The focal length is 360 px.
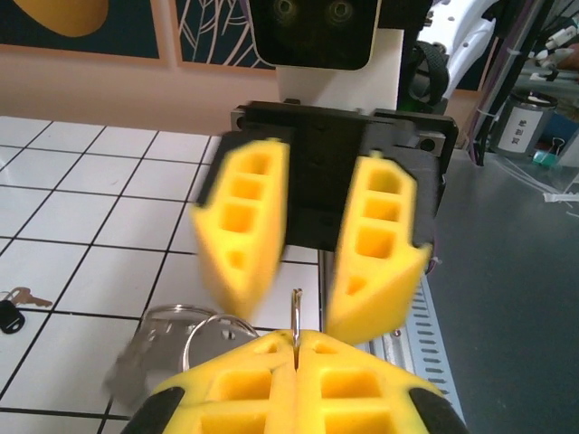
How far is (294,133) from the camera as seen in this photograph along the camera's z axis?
146 mm

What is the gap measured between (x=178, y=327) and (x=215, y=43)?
0.494 metres

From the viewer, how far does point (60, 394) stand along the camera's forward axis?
0.332 meters

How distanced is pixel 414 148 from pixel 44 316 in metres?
0.425

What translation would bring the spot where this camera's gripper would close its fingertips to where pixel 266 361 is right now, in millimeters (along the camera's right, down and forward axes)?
(-6, -5, -19)

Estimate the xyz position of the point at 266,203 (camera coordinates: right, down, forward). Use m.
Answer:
(-0.007, -0.005, 0.114)

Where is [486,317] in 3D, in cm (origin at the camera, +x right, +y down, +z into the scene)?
(24.0, 12.0, 43.0)

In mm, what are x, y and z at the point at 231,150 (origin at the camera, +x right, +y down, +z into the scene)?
(-21, -25, 130)

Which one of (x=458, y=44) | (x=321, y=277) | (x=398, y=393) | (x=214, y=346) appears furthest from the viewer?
(x=321, y=277)

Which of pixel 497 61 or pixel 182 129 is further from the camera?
pixel 182 129

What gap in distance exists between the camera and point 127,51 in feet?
2.123

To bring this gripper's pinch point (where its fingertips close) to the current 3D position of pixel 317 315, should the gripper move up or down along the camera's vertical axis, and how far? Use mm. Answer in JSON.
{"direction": "down", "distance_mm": 77}

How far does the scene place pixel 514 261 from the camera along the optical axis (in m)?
0.501

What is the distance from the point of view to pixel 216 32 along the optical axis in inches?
24.31

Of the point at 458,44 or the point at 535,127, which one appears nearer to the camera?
the point at 458,44

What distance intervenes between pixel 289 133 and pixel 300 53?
30mm

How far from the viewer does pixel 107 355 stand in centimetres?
36.2

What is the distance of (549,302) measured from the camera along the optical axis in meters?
0.454

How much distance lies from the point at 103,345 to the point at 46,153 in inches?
15.65

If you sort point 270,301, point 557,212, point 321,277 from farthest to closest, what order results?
point 557,212 → point 321,277 → point 270,301

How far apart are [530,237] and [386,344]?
319mm

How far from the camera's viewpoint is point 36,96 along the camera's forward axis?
708 millimetres

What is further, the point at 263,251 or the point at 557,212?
the point at 557,212

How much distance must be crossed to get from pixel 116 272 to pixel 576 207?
2.385 feet

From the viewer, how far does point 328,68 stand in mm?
136

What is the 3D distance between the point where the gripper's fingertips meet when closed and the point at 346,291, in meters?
0.021

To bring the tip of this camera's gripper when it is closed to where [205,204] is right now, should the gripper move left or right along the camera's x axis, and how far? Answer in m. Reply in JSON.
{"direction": "left", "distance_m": 0.028}
